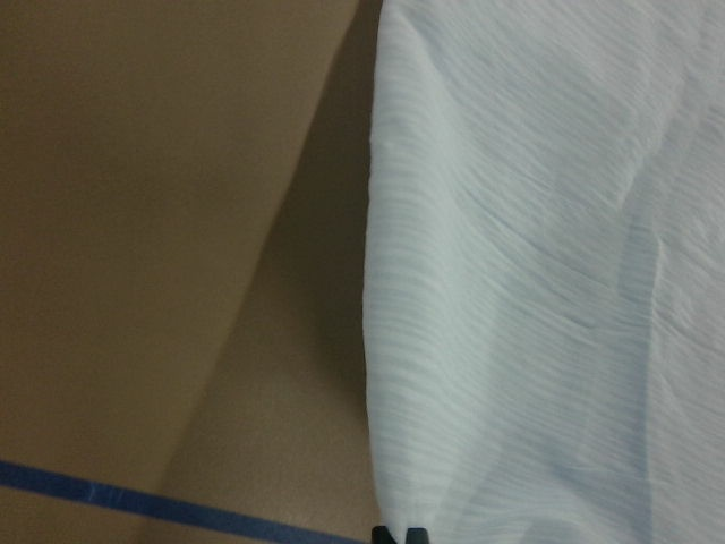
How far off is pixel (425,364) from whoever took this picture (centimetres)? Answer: 18.1 cm
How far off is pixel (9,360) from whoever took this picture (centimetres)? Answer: 20.3 cm
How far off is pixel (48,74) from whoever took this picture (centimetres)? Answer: 19.9 cm
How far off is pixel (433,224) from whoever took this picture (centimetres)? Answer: 20.5 cm
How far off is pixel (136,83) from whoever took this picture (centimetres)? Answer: 20.9 cm
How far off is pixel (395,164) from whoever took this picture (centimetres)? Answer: 20.4 cm
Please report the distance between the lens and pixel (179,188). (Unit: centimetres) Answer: 21.8 cm
